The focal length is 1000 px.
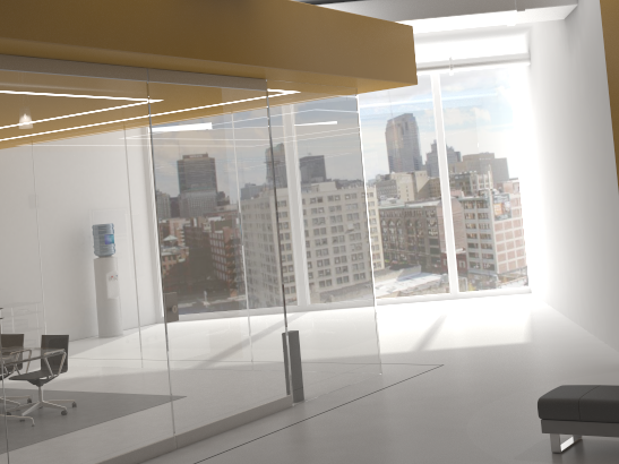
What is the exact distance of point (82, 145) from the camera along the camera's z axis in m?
8.04

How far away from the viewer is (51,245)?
25.4 feet

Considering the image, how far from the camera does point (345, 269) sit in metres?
11.1

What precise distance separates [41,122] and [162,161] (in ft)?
4.43

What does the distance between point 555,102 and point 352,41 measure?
4689 mm

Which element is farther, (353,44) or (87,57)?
(353,44)

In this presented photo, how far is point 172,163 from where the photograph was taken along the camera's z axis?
29.2 ft

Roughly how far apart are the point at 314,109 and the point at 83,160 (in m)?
3.37

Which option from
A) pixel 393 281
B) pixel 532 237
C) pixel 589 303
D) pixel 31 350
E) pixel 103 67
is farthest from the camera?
pixel 393 281

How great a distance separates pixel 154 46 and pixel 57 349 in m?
2.48

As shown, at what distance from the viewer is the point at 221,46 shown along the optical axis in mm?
8739

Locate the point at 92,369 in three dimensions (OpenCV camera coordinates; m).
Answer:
(-1.70, 1.07, 8.03)

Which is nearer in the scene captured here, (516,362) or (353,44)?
(353,44)

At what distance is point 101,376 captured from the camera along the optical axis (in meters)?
8.11

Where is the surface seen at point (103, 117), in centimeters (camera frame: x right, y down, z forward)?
(-169, -95, 824)

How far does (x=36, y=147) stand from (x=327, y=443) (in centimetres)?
337

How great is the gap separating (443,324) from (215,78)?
23.9 feet

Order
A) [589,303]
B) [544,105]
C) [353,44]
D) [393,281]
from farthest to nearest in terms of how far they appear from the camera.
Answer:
[393,281]
[544,105]
[589,303]
[353,44]

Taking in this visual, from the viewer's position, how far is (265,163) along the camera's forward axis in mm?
10014

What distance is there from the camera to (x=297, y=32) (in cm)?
970

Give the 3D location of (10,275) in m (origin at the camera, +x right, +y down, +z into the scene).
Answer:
(-2.18, 0.31, 7.43)

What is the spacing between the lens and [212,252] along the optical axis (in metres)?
9.28
